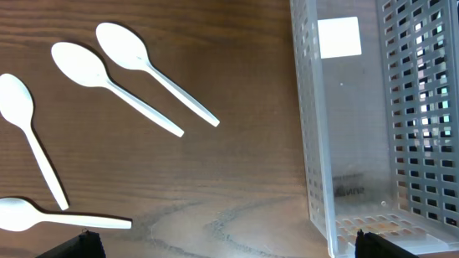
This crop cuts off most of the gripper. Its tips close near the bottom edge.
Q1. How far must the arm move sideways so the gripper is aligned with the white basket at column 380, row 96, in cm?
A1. right 18.4 centimetres

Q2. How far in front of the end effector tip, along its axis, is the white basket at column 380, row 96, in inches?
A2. 9.7 inches

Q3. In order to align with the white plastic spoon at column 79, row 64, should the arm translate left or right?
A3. left

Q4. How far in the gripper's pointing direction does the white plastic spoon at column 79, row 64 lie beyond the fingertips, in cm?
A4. 24.6 centimetres

